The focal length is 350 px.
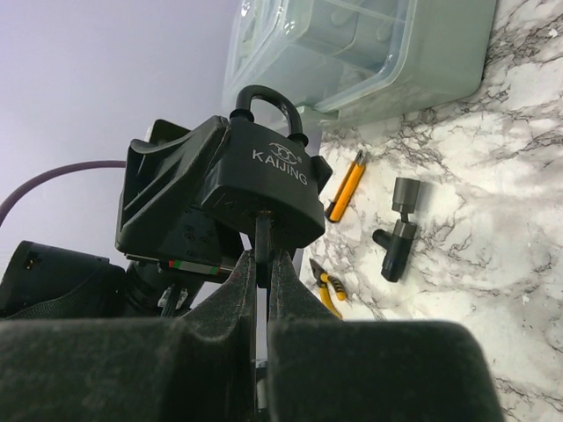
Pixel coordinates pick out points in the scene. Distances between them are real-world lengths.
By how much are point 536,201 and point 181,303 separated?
0.960 feet

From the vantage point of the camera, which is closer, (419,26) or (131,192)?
(131,192)

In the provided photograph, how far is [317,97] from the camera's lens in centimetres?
41.6

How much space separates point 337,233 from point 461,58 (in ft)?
1.127

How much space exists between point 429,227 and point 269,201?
30.0 cm

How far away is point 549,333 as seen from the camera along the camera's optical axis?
0.853 ft

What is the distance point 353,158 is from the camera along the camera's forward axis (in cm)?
58.4

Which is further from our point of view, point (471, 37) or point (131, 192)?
point (471, 37)

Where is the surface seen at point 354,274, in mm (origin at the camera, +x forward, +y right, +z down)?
(536, 110, 95)

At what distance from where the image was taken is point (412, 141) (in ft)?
1.457

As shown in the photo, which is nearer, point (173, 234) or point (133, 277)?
point (173, 234)

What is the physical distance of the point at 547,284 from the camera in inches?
10.47

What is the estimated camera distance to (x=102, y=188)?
0.659 metres

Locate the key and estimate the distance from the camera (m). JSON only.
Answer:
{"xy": [261, 234], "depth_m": 0.147}

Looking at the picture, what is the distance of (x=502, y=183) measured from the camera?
313mm

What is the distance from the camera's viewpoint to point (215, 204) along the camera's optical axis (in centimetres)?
14.9

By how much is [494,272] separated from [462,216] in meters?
0.066

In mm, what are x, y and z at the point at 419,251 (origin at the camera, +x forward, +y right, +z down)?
(406, 159, 45)
